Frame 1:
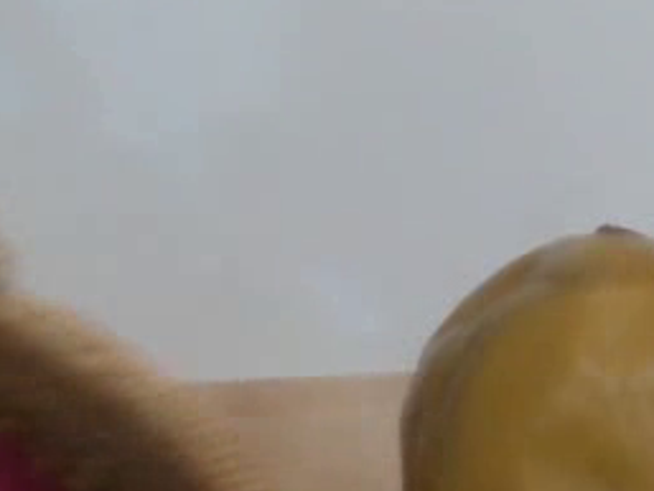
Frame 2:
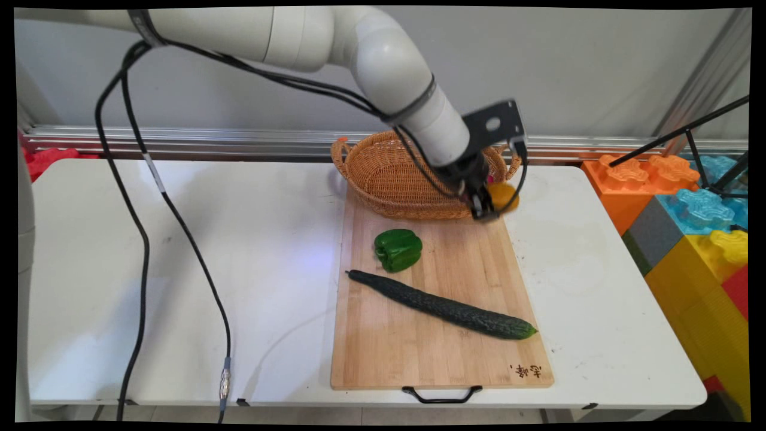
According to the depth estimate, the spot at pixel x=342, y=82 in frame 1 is 38.2 centimeters from the camera.
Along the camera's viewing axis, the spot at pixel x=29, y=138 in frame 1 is 39.1 centimeters out.
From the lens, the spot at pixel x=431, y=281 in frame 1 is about 35.7 centimeters away.
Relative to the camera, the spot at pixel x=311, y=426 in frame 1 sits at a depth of 32.6 centimeters.
